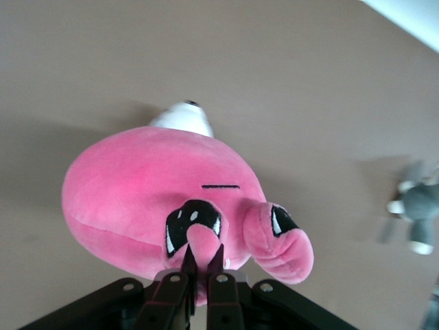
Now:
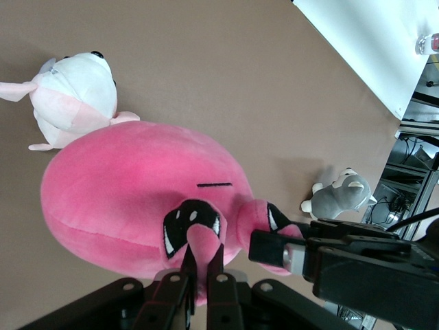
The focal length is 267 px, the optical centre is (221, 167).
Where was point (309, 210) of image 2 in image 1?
[400, 211]
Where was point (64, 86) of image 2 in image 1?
hidden
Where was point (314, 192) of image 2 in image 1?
[403, 191]
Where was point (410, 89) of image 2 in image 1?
out of view
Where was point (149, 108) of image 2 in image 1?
[231, 134]
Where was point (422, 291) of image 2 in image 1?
out of view
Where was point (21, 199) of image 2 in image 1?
hidden
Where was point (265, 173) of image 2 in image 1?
[346, 178]
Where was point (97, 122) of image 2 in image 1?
hidden
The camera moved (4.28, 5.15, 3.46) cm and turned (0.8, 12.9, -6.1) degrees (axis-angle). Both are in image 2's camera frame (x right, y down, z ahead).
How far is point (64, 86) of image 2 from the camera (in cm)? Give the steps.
In image 1: hidden, so can't triangulate
Depth ≈ 31.6 cm
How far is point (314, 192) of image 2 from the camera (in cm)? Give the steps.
In image 1: (403, 191)
Lens distortion: small
With the camera's turn undone = (403, 191) rotated by (-0.8, -12.9, 6.1) degrees = (323, 206)
Shift in y = 206 - 192 = 14 px
Pixels from centre = 206 - 167 = 39 px
Depth = (focal length × move down - pixels from centre × move ahead) / shift = (267 × 5.15 - 39 × 3.46) / 14 = (1375.05 - 134.94) / 14 = 1240.11 / 14 = 88.6 cm
